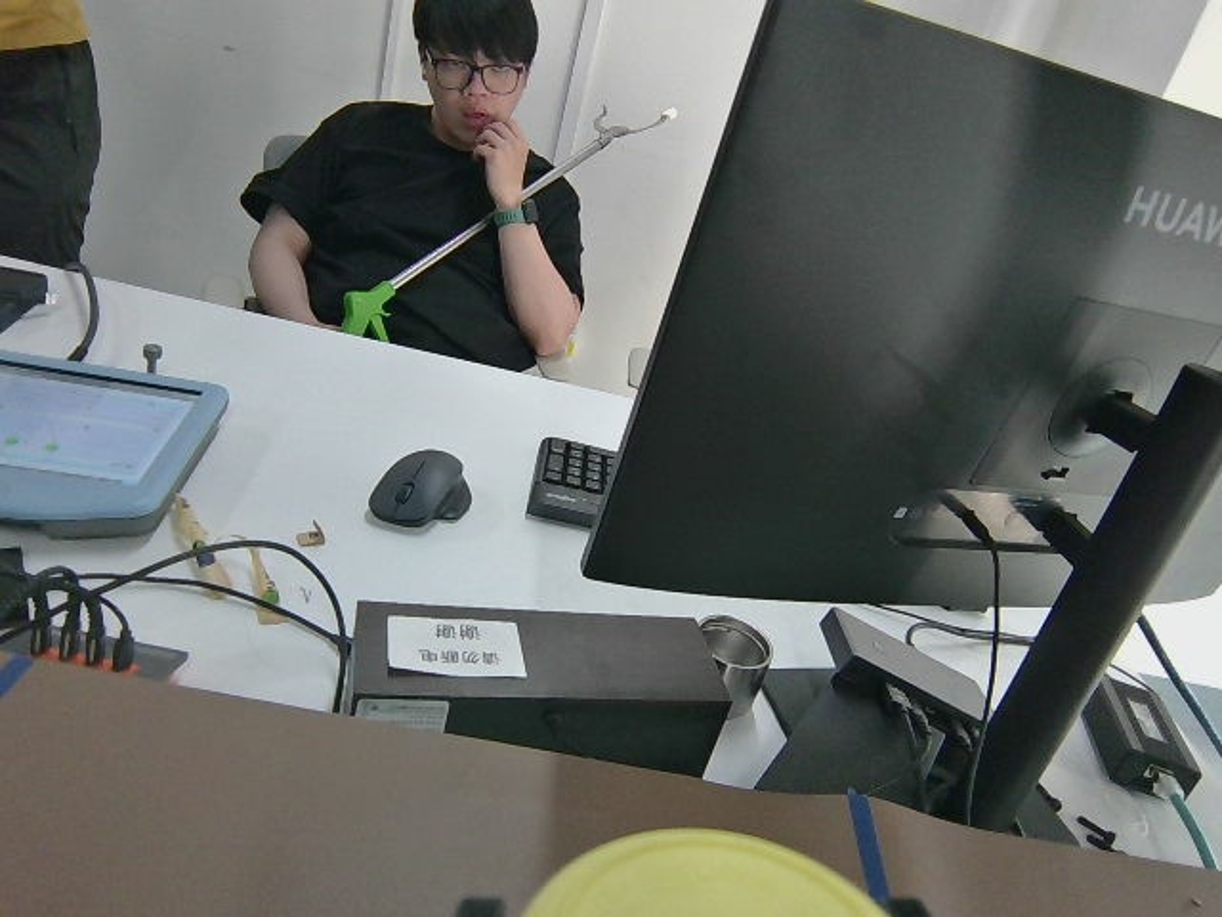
If I put my fingers on the right side of the mouse, from the camera's view, are they between the mouse and the monitor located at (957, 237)?
yes
If this photo were mirrored left to right, would the mouse end up on the right half?
yes
If the monitor were knocked straight sideways toward the farther of the photo's left and right edges, which edge would it head for, left or right?
left
Advising a photographer using on-camera flash on two matching objects: which risks being underexposed, the mouse or the monitor?
the mouse
In a camera coordinate system whose z axis points into the scene, would the monitor sit at a higher z than the mouse?
no
